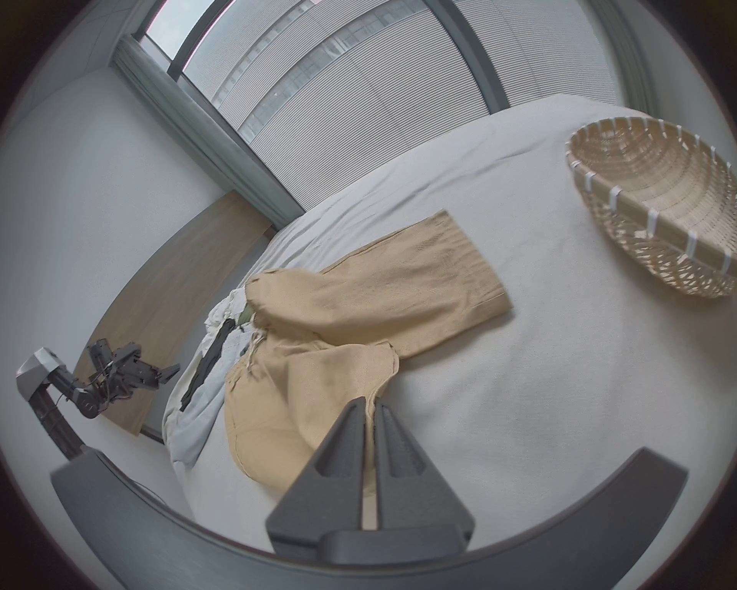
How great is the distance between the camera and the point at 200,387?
0.389 m

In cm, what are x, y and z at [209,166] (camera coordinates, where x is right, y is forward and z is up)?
(-109.8, 99.2, 90.4)

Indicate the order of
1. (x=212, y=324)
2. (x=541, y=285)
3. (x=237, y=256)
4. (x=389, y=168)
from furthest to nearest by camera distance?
(x=237, y=256) → (x=389, y=168) → (x=212, y=324) → (x=541, y=285)

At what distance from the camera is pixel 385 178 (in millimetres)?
689

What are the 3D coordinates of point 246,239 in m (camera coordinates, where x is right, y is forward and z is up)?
(-0.804, 1.170, 0.381)

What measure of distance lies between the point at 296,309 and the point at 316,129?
1241mm

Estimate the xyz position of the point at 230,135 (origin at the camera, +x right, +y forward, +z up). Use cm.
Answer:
(-91.2, 93.0, 107.0)

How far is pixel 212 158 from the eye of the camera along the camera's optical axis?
939 millimetres

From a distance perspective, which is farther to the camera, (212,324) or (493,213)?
(212,324)

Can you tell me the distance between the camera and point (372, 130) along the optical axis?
36.93 inches

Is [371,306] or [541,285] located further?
[371,306]

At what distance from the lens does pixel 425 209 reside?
1.160 ft

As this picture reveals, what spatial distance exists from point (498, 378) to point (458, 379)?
0.107 ft

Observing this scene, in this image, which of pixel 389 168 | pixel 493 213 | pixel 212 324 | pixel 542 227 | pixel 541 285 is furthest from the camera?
pixel 389 168

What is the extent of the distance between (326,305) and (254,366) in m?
0.199

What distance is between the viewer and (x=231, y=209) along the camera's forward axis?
111.7cm

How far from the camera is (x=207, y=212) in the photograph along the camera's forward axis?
97.8 centimetres

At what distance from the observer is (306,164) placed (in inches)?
44.76

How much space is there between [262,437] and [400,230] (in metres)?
0.381

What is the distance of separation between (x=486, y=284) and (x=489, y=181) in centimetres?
25.0

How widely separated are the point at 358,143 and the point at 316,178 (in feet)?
1.213

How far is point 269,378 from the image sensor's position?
0.276 meters

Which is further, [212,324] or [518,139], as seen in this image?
[212,324]
